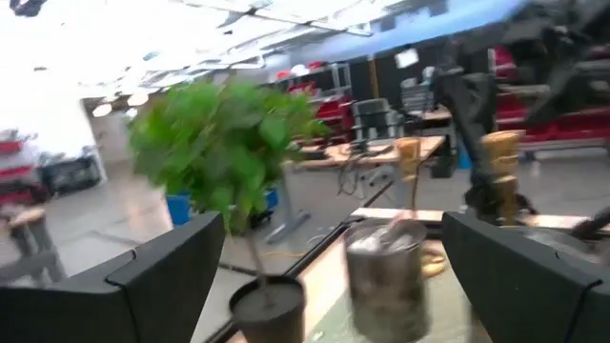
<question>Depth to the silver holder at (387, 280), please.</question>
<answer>0.263 meters</answer>
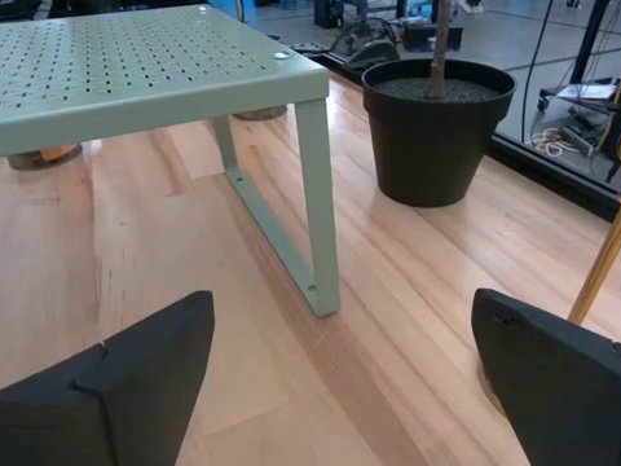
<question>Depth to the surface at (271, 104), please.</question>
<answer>0.174 meters</answer>
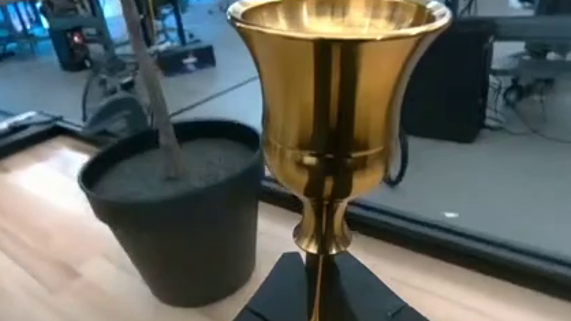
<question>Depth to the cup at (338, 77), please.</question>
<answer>0.077 meters</answer>
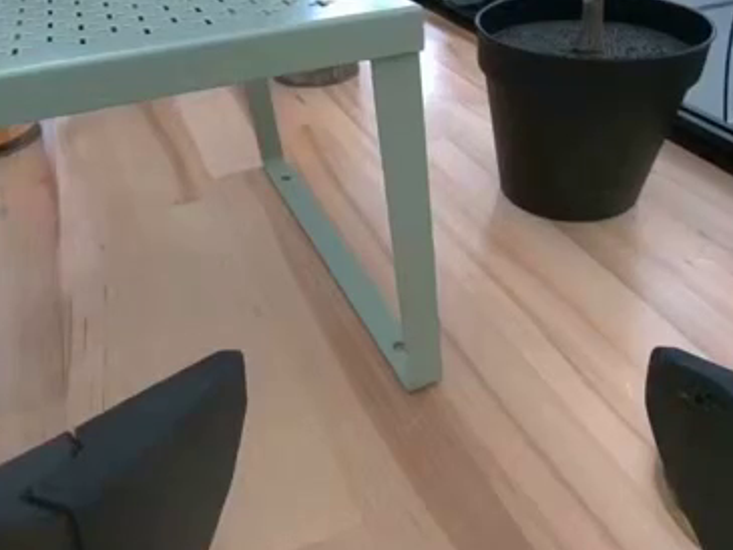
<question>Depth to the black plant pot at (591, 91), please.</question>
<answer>0.296 meters</answer>
